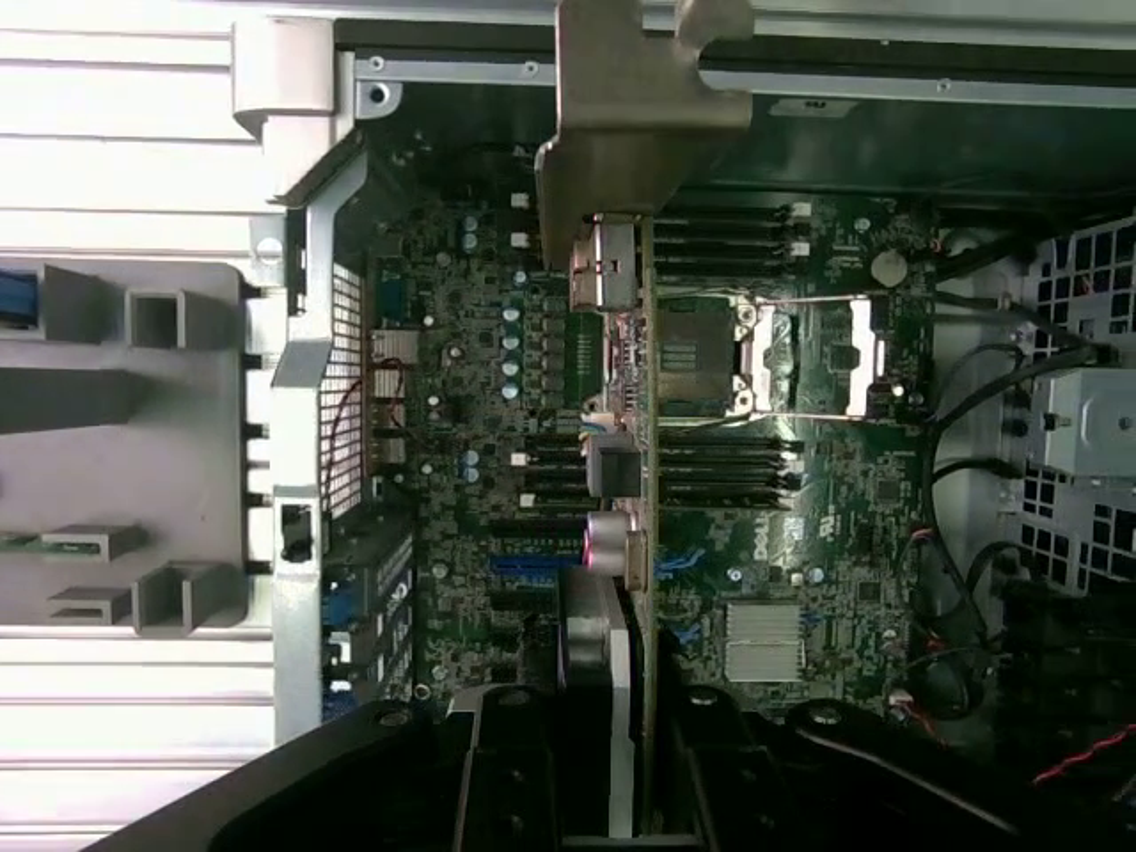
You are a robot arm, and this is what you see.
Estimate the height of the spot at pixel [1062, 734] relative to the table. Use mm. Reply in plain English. It's 79 mm up.
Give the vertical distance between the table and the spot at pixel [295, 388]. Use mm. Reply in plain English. Its height is 164 mm.
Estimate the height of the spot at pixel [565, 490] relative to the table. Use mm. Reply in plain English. Its height is 15 mm.
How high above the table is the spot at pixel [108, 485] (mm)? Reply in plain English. Its height is 0 mm.
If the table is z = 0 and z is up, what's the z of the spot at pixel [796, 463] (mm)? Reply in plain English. Its height is 25 mm.
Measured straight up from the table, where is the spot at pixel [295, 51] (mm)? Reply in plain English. Its height is 165 mm.
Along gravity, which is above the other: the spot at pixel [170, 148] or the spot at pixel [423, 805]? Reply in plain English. It's the spot at pixel [423, 805].
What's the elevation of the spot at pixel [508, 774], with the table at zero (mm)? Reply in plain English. Its height is 314 mm.
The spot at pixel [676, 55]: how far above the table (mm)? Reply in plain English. Its height is 295 mm.
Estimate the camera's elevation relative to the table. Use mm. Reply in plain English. It's 395 mm up.
